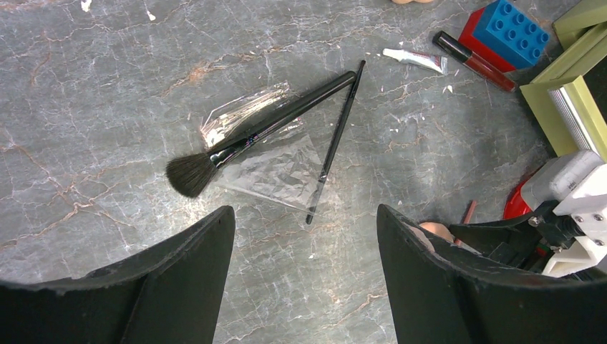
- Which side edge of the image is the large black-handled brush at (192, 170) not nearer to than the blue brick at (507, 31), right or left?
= right
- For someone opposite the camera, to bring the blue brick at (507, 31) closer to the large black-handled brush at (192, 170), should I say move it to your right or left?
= right
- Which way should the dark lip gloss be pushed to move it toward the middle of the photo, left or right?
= left
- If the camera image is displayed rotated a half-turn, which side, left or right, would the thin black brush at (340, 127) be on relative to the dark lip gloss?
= right
